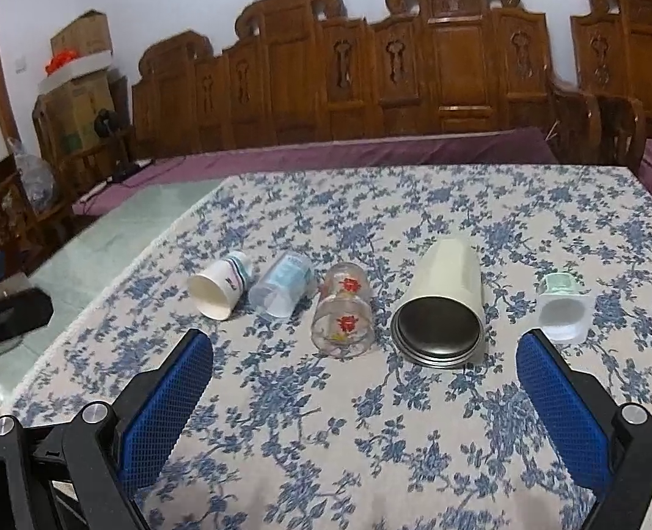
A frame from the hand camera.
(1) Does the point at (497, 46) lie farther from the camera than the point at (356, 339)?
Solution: Yep
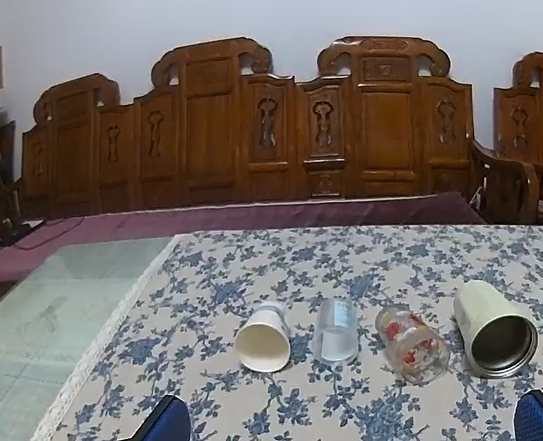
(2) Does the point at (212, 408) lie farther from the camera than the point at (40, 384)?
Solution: Nope
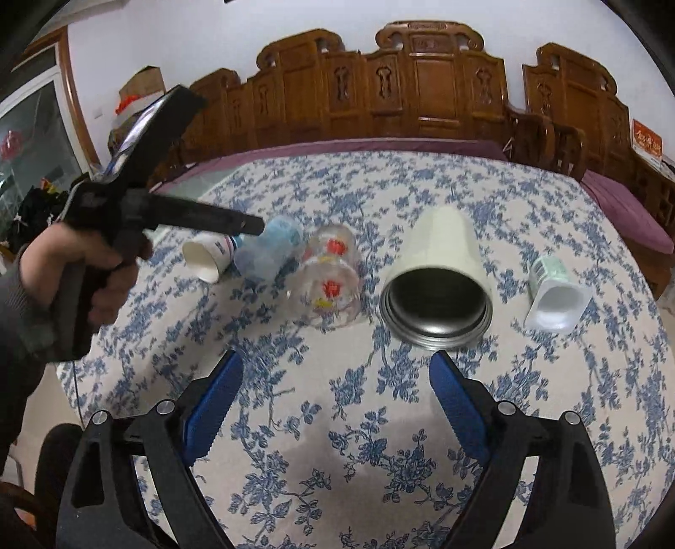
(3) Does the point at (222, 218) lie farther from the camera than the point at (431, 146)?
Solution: Nope
